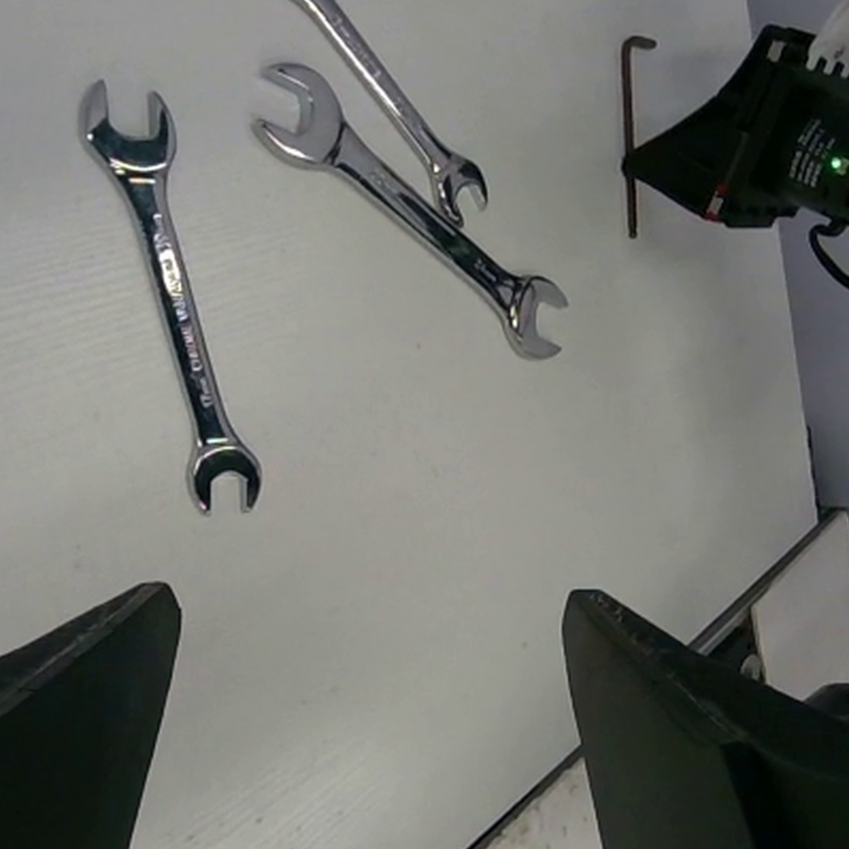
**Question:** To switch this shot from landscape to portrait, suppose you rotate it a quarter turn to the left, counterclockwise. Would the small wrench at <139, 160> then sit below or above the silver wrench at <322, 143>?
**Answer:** Below

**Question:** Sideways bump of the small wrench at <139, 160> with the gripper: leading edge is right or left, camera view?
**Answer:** Left

